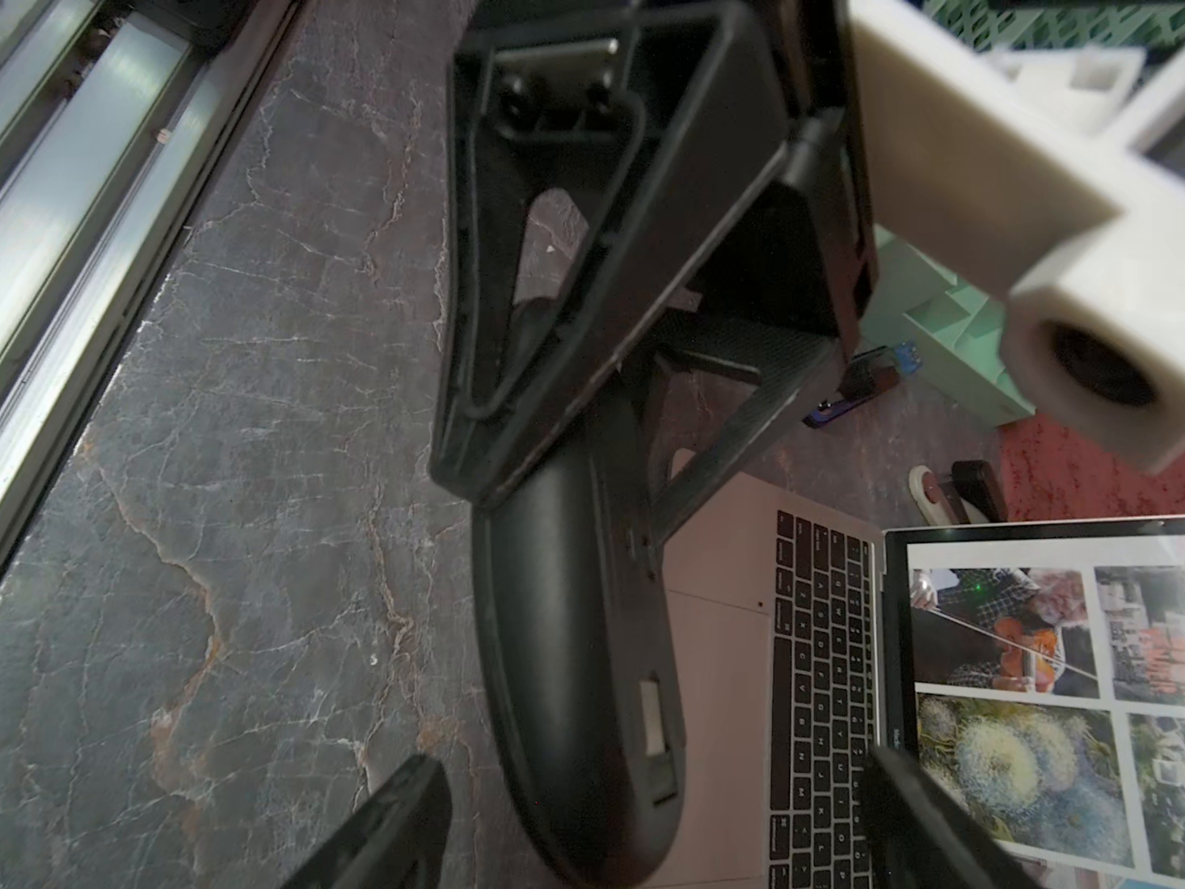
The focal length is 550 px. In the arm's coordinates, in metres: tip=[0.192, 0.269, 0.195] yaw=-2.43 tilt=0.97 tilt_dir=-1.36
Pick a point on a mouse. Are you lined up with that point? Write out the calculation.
Mouse: at (579, 672)
Where the gripper would land, going straight down: (653, 784)
Offset right in the image ≈ -0.020 m
Offset up in the image ≈ 0.017 m
Image right, in the arm's axes = (cos(yaw), sin(yaw)) = (cos(-2.43), sin(-2.43)) = (-0.757, -0.653)
Image up, in the arm's axes = (-sin(yaw), cos(yaw)) = (0.653, -0.757)
Move = offset right × image right + offset up × image up = -0.020 × (-0.757, -0.653) + 0.017 × (0.653, -0.757) = (0.026, 0.000) m
Target = tip + move = (0.192, 0.269) + (0.026, 0.000) = (0.218, 0.269) m
Length of the move = √(0.026² + 0.000²) = 0.026 m
Lined up (within 0.02 m)? 0.026 ≥ 0.02, so no
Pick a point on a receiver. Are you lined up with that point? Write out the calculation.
Receiver: at (652, 721)
Where the gripper would land, going straight down: (653, 784)
Offset right in the image ≈ -0.001 m
Offset up in the image ≈ 0.011 m
Image right, in the arm's axes = (cos(yaw), sin(yaw)) = (cos(-2.43), sin(-2.43)) = (-0.757, -0.653)
Image up, in the arm's axes = (-sin(yaw), cos(yaw)) = (0.653, -0.757)
Move = offset right × image right + offset up × image up = -0.001 × (-0.757, -0.653) + 0.011 × (0.653, -0.757) = (0.008, -0.008) m
Target = tip + move = (0.192, 0.269) + (0.008, -0.008) = (0.200, 0.261) m
Length of the move = √(0.008² + (-0.008)²) = 0.011 m
Lined up (within 0.02 m)? 0.011 < 0.02, so yes
